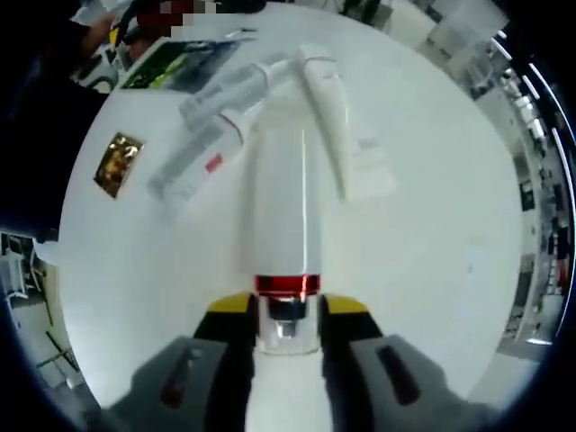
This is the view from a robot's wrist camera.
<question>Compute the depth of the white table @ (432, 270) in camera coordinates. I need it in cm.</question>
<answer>16.2</answer>
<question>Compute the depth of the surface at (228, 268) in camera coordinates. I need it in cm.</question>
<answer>13.9</answer>
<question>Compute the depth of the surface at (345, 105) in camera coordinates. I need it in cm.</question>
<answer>15.6</answer>
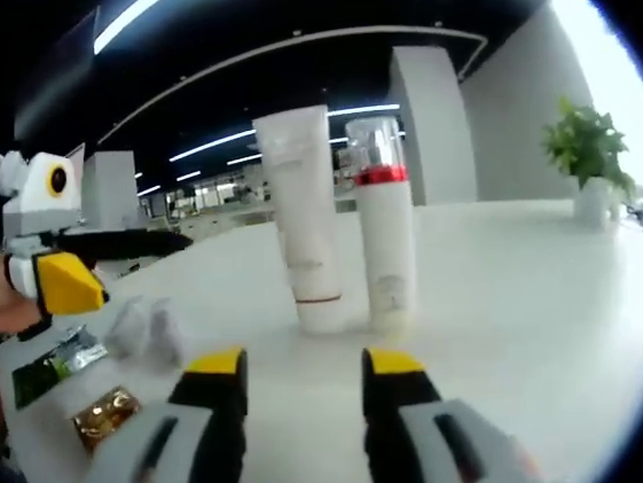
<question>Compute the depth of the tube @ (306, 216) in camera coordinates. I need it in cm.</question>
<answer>17.8</answer>
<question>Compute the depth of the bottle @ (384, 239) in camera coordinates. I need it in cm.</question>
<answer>16.3</answer>
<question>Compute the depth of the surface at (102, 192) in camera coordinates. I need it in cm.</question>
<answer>293.3</answer>
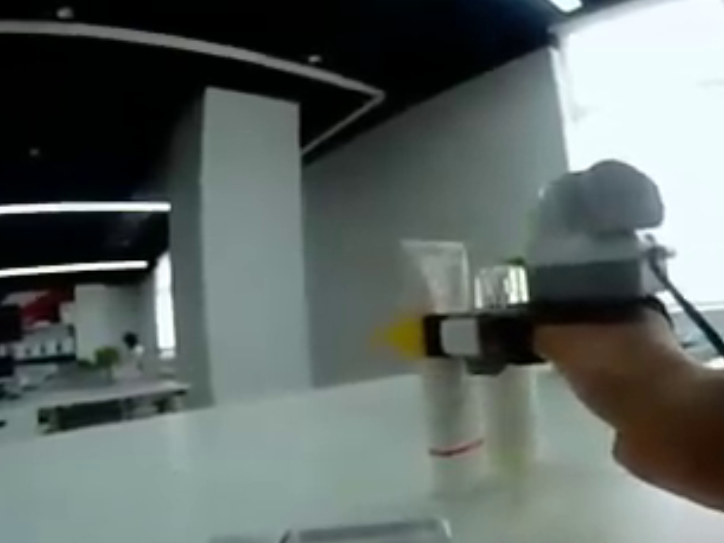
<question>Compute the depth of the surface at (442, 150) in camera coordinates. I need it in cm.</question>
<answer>317.4</answer>
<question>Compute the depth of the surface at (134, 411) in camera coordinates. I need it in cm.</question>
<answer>246.8</answer>
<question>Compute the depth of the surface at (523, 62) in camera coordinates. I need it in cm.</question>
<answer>275.3</answer>
